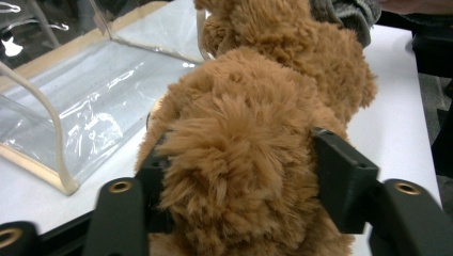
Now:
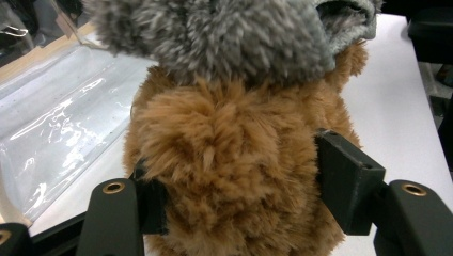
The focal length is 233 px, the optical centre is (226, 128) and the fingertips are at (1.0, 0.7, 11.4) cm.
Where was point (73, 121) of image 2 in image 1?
[107, 107]
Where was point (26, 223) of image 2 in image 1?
[73, 186]
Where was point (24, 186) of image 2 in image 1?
[69, 157]
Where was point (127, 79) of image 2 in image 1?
[154, 73]
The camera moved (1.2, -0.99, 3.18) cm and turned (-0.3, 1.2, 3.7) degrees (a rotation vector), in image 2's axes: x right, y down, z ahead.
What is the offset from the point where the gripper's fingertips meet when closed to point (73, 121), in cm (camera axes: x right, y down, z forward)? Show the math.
Same point in image 1: (107, 107)
Lens distortion: small
With the camera's turn undone = (107, 107) rotated by (0.3, -1.2, -3.7) degrees = (100, 114)
Parallax in x = 100 - 73 = 27 px
Pixels from centre = 100 - 226 = -126 px
Depth = (focal length * move right - pixels from centre * move ahead) / parallax = (233 * 1.2 - (-126) * 3.18) / 27 = (279.6 - (-400.68)) / 27 = 680.28 / 27 = 25.2 cm
Right of the camera ~ -16.8 cm
Down from the camera ~ -0.8 cm
Offset = (right, down, depth) - fingertips = (-16.8, -0.8, 25.2) - (1.0, 0.7, 11.4) = (-17.8, -1.5, 13.8) cm
If I closed now, would that point be between the fingertips? no
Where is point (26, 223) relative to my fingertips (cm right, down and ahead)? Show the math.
Same point in image 1: (73, 186)
Lens distortion: small
With the camera's turn undone = (73, 186) rotated by (0.3, -1.2, -3.7) degrees = (70, 196)
Parallax in x = 70 - 26 = 44 px
Pixels from centre = 70 - 226 = -156 px
Depth = (focal length * move right - pixels from centre * move ahead) / parallax = (233 * 1.2 - (-156) * 3.18) / 44 = (279.6 - (-496.08)) / 44 = 775.68 / 44 = 17.6 cm
Right of the camera ~ -15.3 cm
Down from the camera ~ 7.3 cm
Offset = (right, down, depth) - fingertips = (-15.3, 7.3, 17.6) - (1.0, 0.7, 11.4) = (-16.3, 6.6, 6.2) cm
If I closed now, would that point be between the fingertips? no
